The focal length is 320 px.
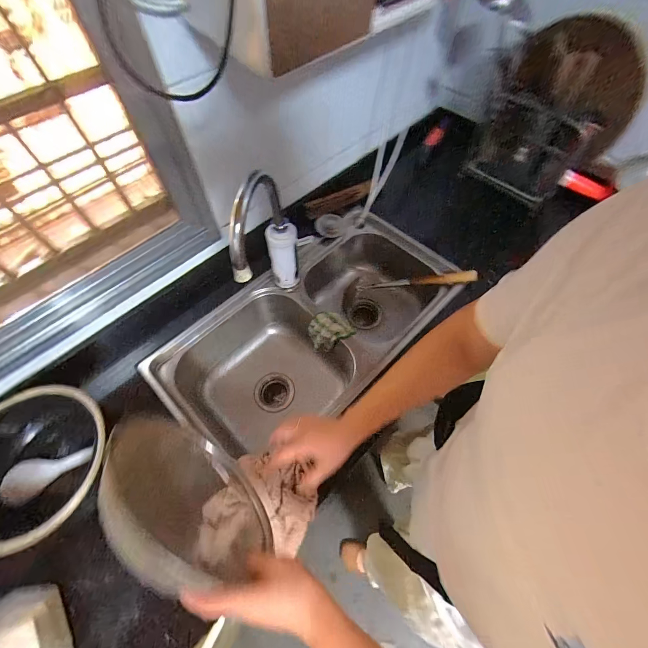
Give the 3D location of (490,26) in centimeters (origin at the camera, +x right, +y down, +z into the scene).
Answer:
(42.3, -75.8, 81.4)

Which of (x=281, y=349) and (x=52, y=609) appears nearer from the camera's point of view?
(x=52, y=609)

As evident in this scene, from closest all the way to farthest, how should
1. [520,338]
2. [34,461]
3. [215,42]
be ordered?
[520,338] < [215,42] < [34,461]

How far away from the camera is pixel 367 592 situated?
1.101m

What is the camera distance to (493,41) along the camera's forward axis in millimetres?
813

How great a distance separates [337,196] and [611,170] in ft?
2.285

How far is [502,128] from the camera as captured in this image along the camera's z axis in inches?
32.87

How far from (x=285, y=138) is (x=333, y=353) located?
2.003 ft

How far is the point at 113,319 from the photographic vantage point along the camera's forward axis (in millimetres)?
713

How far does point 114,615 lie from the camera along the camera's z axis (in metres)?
0.543

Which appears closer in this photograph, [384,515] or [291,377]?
[291,377]

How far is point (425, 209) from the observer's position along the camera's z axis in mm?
997

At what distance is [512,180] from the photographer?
883 millimetres

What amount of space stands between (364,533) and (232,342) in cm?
88.4

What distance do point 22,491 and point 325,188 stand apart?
925 millimetres

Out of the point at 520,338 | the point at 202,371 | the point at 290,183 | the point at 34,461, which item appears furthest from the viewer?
the point at 290,183

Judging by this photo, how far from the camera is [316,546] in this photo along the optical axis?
116.7cm

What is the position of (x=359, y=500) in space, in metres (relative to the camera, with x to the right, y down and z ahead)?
(0.139, 0.689, 1.247)

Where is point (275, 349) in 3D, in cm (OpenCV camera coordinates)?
(-13.8, 7.3, 91.5)

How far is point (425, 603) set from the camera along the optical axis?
0.482m

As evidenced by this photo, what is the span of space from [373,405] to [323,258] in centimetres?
54.7

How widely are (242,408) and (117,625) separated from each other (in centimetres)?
44.1

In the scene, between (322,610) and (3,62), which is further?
(3,62)
